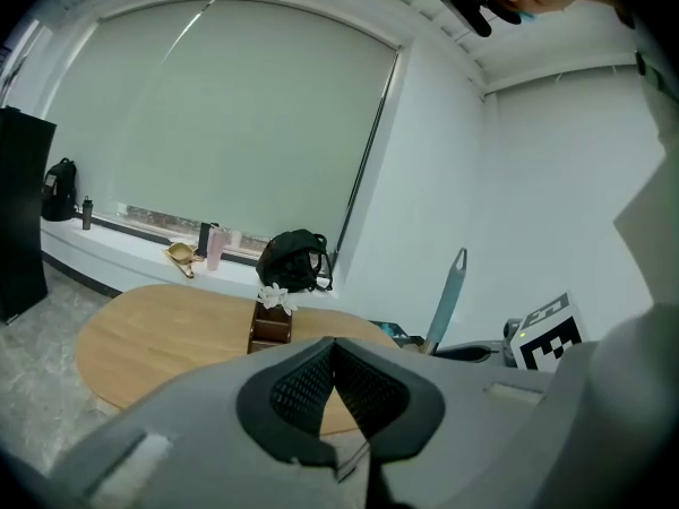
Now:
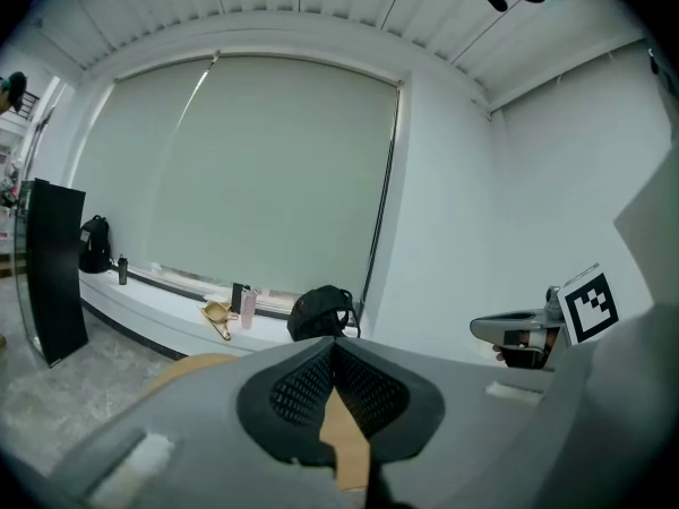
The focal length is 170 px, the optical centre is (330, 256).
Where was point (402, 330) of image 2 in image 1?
[373, 284]
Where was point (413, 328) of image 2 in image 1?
[384, 283]
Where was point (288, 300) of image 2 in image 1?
[259, 249]
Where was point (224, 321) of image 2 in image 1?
[189, 262]
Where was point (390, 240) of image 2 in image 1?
[370, 190]
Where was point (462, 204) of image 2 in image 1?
[443, 170]
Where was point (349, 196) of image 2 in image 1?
[332, 144]
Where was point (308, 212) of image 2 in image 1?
[288, 154]
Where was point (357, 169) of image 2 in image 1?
[344, 119]
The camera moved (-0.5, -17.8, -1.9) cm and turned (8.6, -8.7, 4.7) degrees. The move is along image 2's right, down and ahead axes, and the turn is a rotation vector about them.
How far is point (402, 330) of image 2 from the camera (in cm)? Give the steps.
Same point in image 1: (373, 284)
Lens distortion: too large to triangulate
Estimated depth ~ 102.3 cm
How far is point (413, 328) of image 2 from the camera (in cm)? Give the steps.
Same point in image 1: (384, 283)
Lens distortion: too large to triangulate
Estimated depth ~ 103.6 cm
